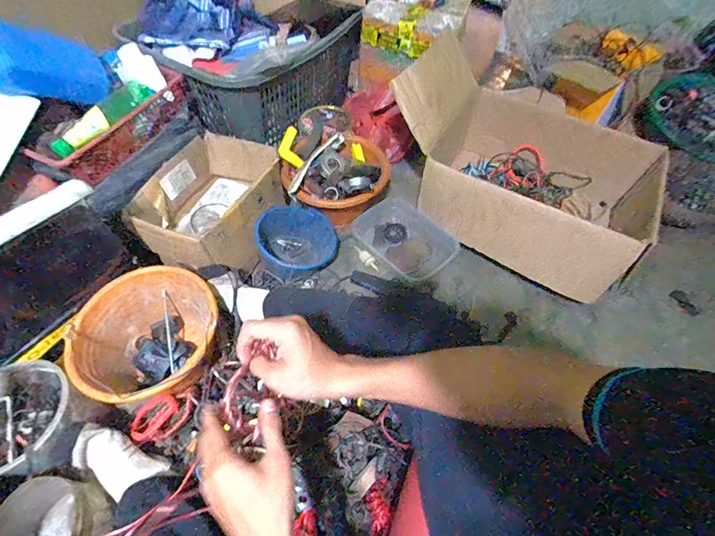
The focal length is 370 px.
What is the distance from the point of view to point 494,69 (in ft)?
5.401

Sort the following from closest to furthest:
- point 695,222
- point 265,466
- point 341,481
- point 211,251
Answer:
1. point 265,466
2. point 341,481
3. point 211,251
4. point 695,222

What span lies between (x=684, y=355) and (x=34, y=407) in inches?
51.78

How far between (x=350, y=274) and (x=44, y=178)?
2.115ft

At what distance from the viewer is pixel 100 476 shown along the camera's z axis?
2.017ft

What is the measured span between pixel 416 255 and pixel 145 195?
25.05 inches

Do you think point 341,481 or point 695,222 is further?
point 695,222

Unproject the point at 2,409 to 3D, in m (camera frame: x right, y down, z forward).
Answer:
(-0.554, 0.221, 0.577)

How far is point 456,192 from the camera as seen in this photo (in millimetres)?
859

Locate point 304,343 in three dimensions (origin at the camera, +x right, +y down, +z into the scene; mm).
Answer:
(-54, 78, 382)

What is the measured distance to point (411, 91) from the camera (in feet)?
2.673

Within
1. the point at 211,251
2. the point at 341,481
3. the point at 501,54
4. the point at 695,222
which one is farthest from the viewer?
the point at 501,54

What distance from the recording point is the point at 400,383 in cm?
39.6

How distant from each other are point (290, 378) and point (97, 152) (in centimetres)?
70.5

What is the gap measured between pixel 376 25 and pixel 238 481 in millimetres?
1070

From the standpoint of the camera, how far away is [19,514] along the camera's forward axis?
593 millimetres

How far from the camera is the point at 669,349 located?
2.839ft

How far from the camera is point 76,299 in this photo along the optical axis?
2.262 feet

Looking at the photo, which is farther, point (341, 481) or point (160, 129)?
point (160, 129)

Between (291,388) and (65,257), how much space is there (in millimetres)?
567

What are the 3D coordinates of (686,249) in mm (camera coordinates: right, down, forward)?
(689, -39, 773)

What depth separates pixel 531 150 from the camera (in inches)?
41.22

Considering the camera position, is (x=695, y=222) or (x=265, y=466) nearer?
(x=265, y=466)
